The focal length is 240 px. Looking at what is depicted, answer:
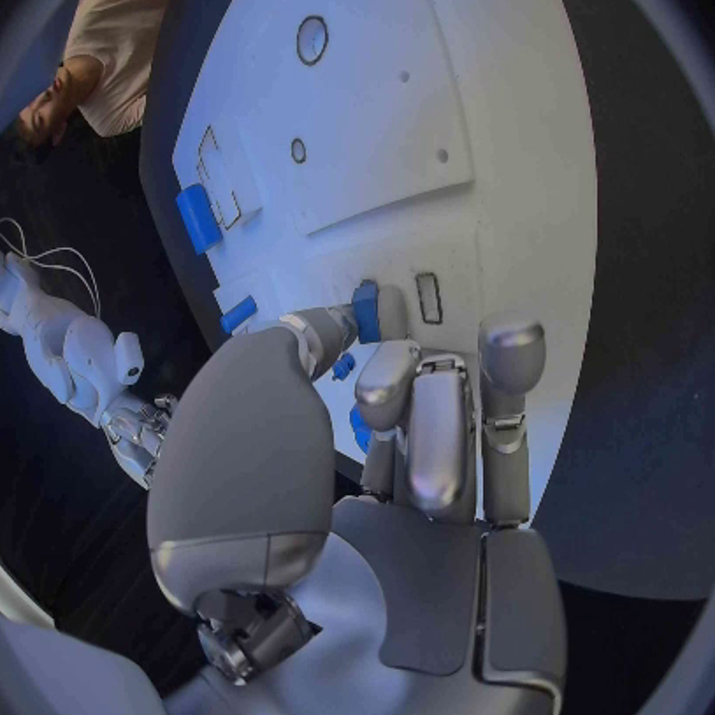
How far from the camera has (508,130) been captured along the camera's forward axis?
0.065 meters

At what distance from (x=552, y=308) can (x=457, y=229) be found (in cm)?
5.2

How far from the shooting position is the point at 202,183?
194 mm

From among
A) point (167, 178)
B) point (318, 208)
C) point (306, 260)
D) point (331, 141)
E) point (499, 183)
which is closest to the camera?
point (499, 183)

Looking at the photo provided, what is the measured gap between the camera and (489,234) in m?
0.090

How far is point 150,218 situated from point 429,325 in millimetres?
666

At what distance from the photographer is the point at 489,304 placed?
105 mm

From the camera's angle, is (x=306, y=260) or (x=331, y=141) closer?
(x=331, y=141)

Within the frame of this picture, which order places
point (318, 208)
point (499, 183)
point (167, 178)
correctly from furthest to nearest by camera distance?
1. point (167, 178)
2. point (318, 208)
3. point (499, 183)

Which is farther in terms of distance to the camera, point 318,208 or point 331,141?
point 318,208

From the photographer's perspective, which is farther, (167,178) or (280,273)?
(167,178)

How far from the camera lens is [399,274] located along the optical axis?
12.1cm

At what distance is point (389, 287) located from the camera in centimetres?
12.8

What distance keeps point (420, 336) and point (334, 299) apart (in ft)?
0.208

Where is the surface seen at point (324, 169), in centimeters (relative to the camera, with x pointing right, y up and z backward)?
(-1.8, 8.2, -11.5)

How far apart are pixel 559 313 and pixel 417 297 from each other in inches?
2.77

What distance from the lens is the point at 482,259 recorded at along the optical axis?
0.097 metres

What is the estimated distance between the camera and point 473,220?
91 millimetres

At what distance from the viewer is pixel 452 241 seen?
0.097m

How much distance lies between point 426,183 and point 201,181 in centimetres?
24.7

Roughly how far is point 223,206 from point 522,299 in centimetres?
21.9

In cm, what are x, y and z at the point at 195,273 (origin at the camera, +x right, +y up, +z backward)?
(-28.4, 12.0, -35.7)

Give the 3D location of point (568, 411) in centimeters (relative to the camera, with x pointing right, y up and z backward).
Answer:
(11.6, -2.3, -10.0)
